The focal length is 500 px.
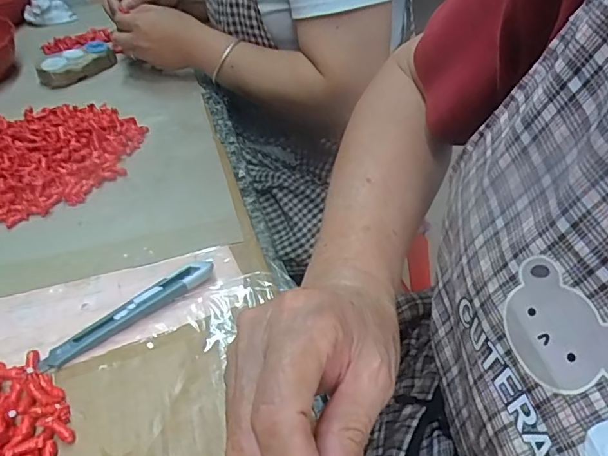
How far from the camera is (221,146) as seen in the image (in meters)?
0.522

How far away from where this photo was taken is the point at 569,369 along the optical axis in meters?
0.180

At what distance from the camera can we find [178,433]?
0.929 ft

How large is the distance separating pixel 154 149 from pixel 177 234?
148 millimetres

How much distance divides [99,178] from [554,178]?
16.09 inches

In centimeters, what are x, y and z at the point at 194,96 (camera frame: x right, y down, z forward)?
(-13.9, -16.6, 63.0)

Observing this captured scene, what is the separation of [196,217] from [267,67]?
9.00 inches

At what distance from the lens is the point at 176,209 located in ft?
1.438

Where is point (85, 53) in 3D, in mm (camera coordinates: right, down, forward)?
(-297, -236, 677)

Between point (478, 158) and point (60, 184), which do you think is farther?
point (60, 184)

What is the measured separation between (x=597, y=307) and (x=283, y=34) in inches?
20.07

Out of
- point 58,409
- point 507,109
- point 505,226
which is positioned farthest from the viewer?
point 58,409

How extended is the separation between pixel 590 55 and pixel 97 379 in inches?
12.32

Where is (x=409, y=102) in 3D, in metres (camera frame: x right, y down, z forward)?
(0.074, -0.087, 0.346)

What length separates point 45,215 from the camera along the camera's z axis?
1.466 ft

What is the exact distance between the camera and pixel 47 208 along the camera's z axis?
1.479 ft

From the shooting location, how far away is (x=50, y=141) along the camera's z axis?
50.0 cm

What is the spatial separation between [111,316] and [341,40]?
0.348m

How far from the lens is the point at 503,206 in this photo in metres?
0.218

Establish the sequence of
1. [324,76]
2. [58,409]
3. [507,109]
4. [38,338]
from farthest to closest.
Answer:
[324,76] > [38,338] > [58,409] > [507,109]

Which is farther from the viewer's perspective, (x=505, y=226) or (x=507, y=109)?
(x=507, y=109)

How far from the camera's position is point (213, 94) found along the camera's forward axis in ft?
2.047
